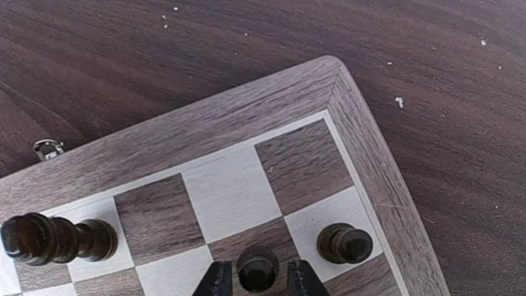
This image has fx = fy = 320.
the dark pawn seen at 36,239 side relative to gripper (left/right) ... left
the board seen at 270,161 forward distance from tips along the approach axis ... 0.04 m
